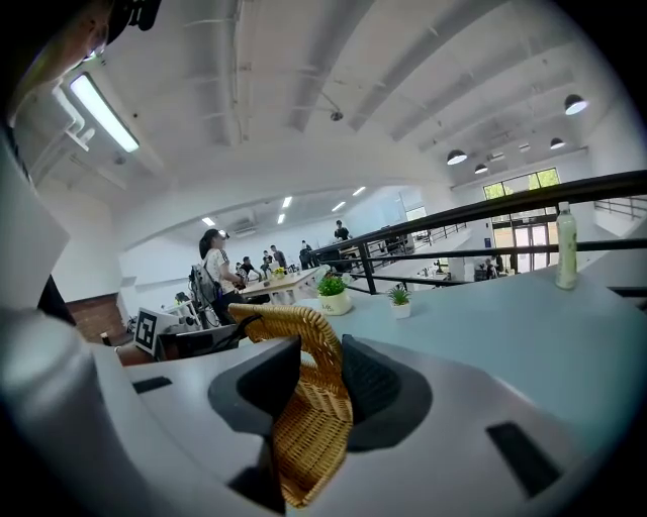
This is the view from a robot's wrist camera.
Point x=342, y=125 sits 111.1 in from the camera.
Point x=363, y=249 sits 57.0 in from the camera.
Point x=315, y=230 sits 229.5 in from the camera.
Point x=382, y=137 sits 132.5 in from the camera.
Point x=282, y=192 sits 99.1 in from the camera.
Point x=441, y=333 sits 10.6 in from the camera.
